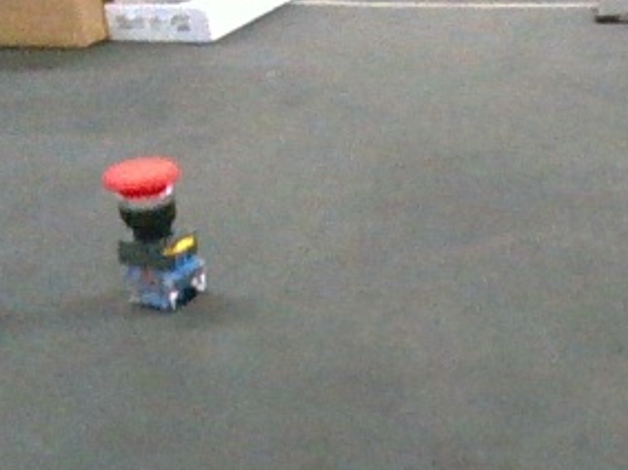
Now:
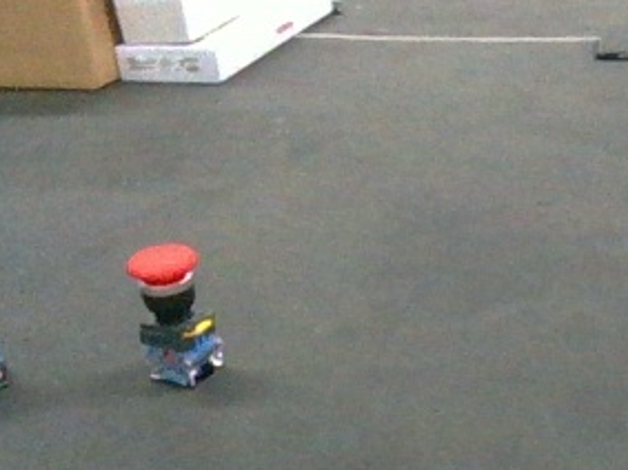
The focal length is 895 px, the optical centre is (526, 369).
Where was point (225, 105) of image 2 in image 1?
[216, 61]
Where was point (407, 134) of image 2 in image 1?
[401, 86]
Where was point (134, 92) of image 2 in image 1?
[122, 50]
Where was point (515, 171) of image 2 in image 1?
[513, 119]
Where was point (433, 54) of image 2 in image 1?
[429, 17]
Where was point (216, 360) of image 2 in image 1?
[198, 283]
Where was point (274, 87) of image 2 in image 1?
[266, 46]
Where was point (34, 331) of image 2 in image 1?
[9, 259]
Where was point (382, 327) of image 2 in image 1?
[374, 256]
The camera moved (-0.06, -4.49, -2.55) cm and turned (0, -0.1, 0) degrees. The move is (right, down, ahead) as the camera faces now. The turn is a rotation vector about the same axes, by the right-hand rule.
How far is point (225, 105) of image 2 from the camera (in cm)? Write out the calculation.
Match in image 1: (216, 61)
Lens distortion: small
With the camera's turn undone = (216, 61) rotated by (0, 0.1, 0) degrees = (218, 61)
Shift in y = 61 - 105 = -44 px
Pixels from centre = 61 - 369 = -308 px
Depth = (focal length × move down - pixels from centre × move ahead) / shift = (895 × (-4.49) - (-308) × (-2.55)) / (-44) = (-4018.55 - 785.4) / (-44) = -4803.95 / (-44) = 109.2 cm
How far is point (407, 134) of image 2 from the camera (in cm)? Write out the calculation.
Match in image 1: (401, 86)
Lens distortion: small
With the camera's turn undone = (401, 86) rotated by (0, 0.1, 0) degrees = (403, 86)
Shift in y = 86 - 134 = -48 px
Pixels from centre = 86 - 369 = -283 px
Depth = (focal length × move down - pixels from centre × move ahead) / shift = (895 × (-4.49) - (-283) × (-2.55)) / (-48) = (-4018.55 - 721.65) / (-48) = -4740.2 / (-48) = 98.8 cm
